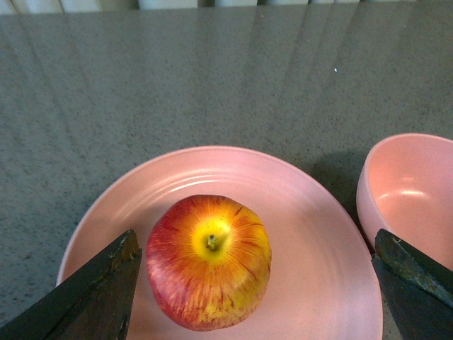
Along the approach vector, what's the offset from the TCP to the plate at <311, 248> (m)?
~0.077 meters

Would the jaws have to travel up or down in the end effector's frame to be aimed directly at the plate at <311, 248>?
down

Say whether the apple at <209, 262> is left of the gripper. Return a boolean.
true

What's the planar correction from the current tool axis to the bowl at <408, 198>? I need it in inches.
right by 6.2 inches, then down by 3.1 inches

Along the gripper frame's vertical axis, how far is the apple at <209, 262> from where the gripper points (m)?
down by 0.034 meters

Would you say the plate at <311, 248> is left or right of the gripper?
right

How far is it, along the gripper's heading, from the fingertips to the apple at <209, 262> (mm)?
~18 millimeters

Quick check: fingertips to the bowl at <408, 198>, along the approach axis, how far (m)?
~0.133 meters

